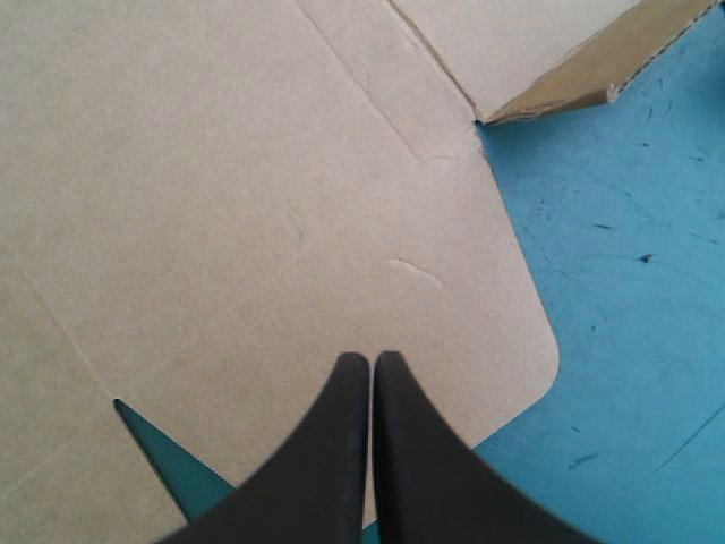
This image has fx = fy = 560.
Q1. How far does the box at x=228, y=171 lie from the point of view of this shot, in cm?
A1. 22.1 centimetres

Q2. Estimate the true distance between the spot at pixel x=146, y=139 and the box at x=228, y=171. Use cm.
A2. 3.5 centimetres

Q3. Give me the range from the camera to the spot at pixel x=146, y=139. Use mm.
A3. 223 millimetres

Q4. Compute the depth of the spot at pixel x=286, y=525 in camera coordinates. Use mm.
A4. 62 millimetres

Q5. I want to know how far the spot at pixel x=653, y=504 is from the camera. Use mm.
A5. 210 millimetres

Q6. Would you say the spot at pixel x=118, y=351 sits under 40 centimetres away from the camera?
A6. Yes

